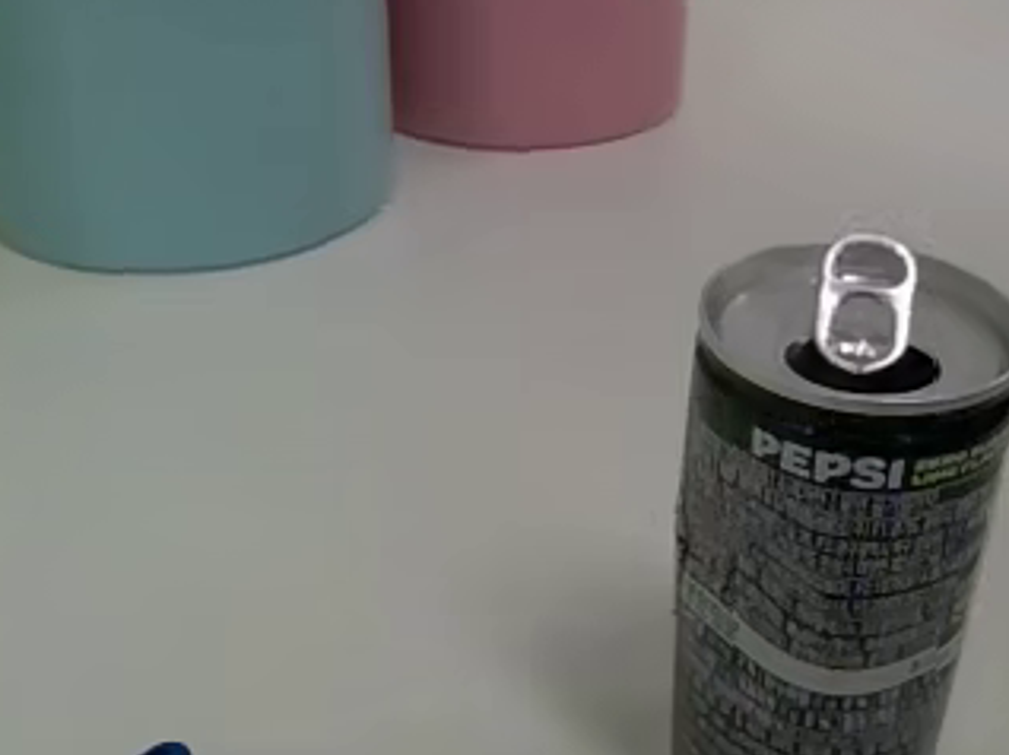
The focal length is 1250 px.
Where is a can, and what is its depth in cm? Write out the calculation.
Pixel: (839, 585)
Opposite edges: (678, 523), (979, 567)
Span in pixels = √((979 - 678)² + (567 - 523)²) = 304 px
Real span ≈ 5.1 cm
Distance from the camera = focal length · real span / span in pixels = 1250 · 5.1 / 304 = 21.0 cm
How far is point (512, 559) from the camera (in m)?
0.31
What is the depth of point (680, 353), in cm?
39.3
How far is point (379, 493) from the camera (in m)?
0.33
